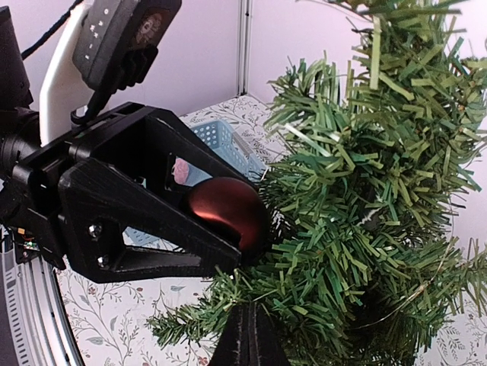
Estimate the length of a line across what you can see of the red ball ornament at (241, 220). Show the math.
Real size ≈ 4.5 cm
Opposite edges: (199, 182), (269, 245)
Size in the image = sqrt((269 - 199)^2 + (245 - 182)^2) = 94 px
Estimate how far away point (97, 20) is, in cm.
7.4
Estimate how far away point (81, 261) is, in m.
0.102
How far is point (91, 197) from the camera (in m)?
0.084
